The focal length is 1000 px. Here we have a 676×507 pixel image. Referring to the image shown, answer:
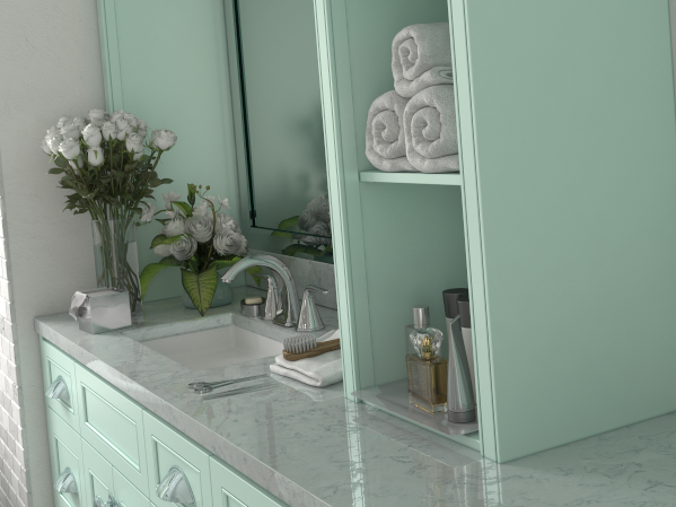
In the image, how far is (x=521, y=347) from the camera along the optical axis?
63.8 inches

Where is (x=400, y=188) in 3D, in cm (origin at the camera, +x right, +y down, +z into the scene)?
(13, -13, 201)

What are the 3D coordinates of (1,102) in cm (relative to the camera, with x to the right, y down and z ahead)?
(-105, -47, 310)

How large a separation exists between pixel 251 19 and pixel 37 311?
116cm

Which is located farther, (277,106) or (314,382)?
(277,106)

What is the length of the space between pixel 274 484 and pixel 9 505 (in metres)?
2.22

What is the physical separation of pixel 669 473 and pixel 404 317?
2.17ft

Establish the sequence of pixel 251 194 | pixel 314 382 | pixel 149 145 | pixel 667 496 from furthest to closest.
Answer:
pixel 251 194 → pixel 149 145 → pixel 314 382 → pixel 667 496

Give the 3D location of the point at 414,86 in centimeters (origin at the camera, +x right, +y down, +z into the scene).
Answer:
(14, -30, 177)

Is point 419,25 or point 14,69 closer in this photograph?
point 419,25

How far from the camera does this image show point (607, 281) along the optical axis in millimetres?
1701

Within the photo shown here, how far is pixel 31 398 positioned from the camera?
10.6ft

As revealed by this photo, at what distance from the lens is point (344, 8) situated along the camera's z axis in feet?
6.28

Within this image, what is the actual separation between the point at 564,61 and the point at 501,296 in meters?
0.40

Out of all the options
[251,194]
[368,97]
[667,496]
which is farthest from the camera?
[251,194]

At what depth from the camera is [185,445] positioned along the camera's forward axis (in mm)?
2071

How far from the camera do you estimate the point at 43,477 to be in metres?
3.28

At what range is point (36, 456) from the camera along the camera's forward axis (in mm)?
3265

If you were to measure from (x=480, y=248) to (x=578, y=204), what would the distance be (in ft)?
0.67

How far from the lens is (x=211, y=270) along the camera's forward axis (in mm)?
3035

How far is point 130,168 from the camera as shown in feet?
9.74

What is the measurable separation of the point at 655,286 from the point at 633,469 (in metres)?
0.35

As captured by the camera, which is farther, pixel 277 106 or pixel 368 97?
pixel 277 106
